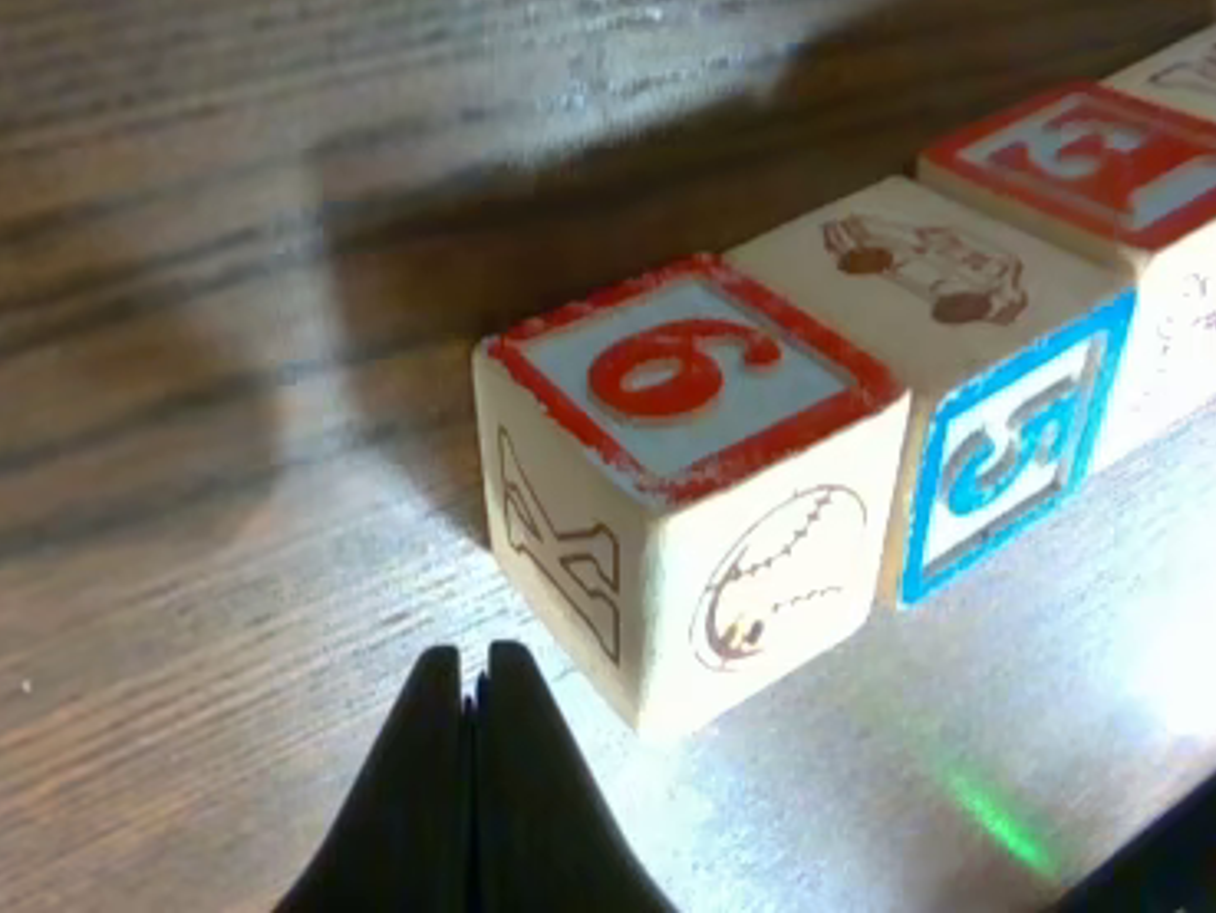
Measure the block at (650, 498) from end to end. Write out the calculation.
Actual span ≈ 4.2 cm
Opposite edges: (513, 580), (879, 363)
Span in the image = sqrt((879 - 513)^2 + (580 - 363)^2) = 425 px
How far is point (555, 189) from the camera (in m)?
0.10
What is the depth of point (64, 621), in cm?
9.5
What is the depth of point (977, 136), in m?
0.13
